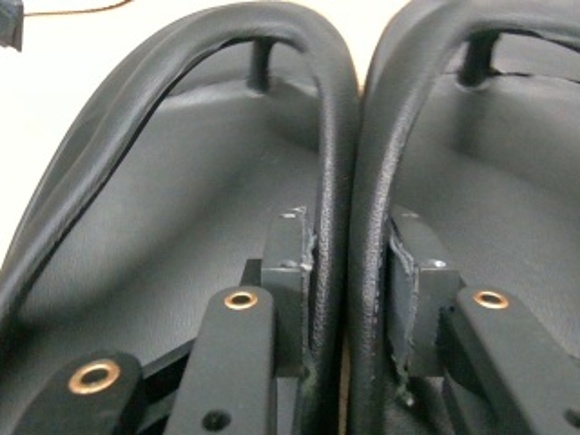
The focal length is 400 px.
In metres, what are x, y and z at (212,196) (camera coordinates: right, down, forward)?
(-0.034, -0.009, 0.178)

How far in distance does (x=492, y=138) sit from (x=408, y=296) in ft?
0.406

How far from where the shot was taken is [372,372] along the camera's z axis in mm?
80

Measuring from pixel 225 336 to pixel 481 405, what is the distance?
4.0 centimetres

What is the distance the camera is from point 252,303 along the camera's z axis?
71mm

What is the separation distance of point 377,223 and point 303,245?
0.058 ft

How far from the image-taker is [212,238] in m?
0.170

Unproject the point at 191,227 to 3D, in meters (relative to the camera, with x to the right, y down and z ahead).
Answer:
(-0.043, 0.004, 0.174)

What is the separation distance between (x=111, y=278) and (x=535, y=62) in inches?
8.39

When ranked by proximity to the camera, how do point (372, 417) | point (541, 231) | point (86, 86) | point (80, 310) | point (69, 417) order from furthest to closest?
point (86, 86) → point (80, 310) → point (541, 231) → point (372, 417) → point (69, 417)

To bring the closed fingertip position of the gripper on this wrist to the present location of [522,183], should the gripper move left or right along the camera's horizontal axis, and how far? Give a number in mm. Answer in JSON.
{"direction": "right", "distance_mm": 82}

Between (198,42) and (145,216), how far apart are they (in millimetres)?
78

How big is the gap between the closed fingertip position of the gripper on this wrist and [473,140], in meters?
0.096

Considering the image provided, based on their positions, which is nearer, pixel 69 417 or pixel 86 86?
pixel 69 417

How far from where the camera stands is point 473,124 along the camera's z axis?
0.562 feet

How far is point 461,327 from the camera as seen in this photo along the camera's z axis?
2.54 inches

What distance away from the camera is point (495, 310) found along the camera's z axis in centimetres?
6.4

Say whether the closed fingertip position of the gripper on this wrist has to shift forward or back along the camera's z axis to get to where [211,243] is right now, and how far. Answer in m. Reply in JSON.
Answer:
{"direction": "forward", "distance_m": 0.058}

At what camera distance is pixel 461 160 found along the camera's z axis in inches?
6.50

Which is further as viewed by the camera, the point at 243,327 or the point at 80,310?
the point at 80,310

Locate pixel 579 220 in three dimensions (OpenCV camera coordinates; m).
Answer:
(0.111, 0.001, 0.144)

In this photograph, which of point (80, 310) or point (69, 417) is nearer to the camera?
point (69, 417)

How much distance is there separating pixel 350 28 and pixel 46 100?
19.1cm

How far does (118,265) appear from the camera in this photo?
17.3 cm

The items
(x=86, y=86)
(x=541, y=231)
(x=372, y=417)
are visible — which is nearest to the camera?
(x=372, y=417)

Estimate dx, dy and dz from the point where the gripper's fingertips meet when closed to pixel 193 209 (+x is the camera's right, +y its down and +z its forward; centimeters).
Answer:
(-5.8, -1.0, 6.5)

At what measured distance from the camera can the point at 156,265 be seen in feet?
0.558
